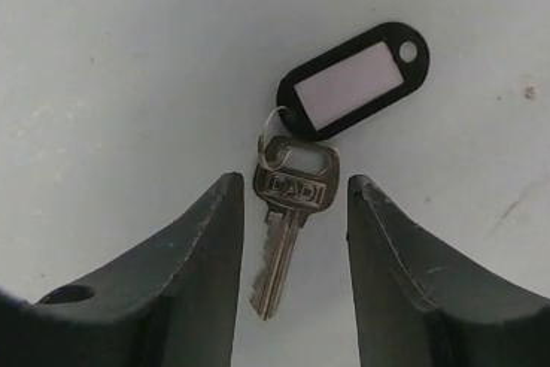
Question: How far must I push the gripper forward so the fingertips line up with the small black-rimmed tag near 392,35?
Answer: It's 4.3cm.

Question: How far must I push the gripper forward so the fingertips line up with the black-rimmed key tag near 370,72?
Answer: It's 3.5cm.

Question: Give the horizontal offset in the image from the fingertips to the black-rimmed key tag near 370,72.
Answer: My estimate is 2.2cm right.

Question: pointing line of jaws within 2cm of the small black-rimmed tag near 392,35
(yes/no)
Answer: no

